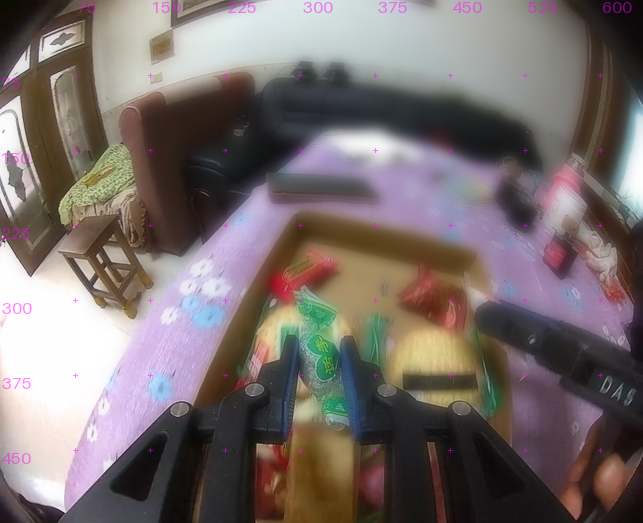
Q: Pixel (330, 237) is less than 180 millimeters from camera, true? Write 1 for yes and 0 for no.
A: 0
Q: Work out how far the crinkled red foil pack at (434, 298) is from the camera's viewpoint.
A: 200 millimeters.
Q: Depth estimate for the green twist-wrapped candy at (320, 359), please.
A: 106 millimeters.
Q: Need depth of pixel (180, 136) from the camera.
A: 933 millimeters.
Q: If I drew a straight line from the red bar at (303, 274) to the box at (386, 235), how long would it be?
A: 98 millimeters.
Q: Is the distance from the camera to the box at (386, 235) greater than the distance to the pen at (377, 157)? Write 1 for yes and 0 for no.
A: 0
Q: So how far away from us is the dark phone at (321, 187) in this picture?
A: 330 millimeters.
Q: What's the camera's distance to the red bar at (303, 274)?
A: 209 millimeters.
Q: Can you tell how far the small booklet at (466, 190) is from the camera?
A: 391 millimeters.
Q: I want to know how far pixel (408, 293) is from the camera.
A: 209 millimeters.
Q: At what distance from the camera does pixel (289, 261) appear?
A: 250 millimeters.
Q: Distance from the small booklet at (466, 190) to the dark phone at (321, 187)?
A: 289 millimeters.
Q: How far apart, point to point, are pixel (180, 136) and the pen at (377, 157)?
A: 1034 millimeters.
